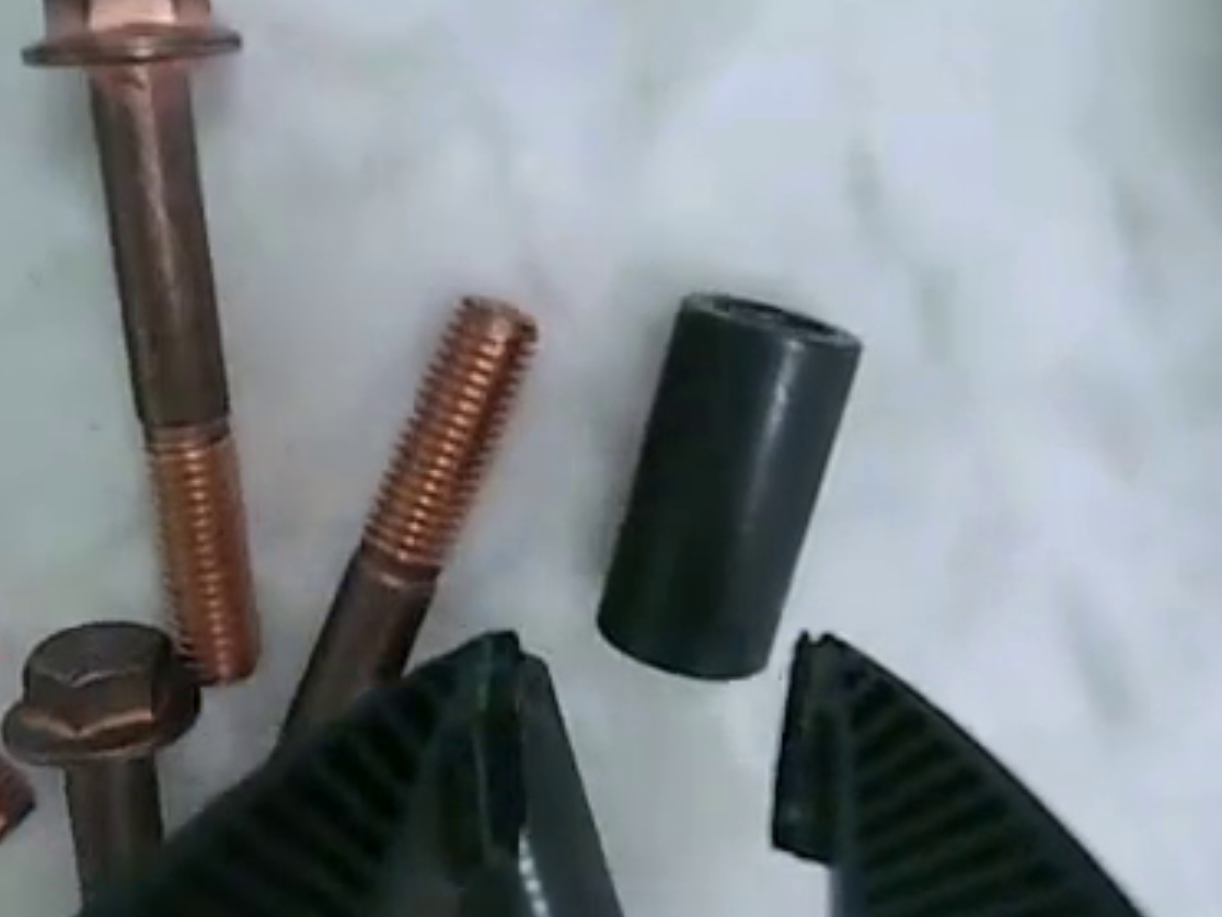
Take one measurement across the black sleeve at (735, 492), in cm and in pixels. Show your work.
Physical size ≈ 1.8 cm
Opposite edges: (639, 465), (813, 515)
Size in pixels = √((813 − 639)² + (515 − 465)²) = 181 px
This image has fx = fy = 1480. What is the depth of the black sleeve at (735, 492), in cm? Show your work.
Depth = focal length × physical size ÷ size in pixels = 1480 × 1.8 ÷ 181 = 14.7 cm
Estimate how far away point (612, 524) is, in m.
0.16
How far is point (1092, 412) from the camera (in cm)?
14.9
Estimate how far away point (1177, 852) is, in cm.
15.7
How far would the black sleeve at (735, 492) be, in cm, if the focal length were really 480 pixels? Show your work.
Depth = focal length × physical size ÷ size in pixels = 480 × 1.8 ÷ 181 = 4.8 cm
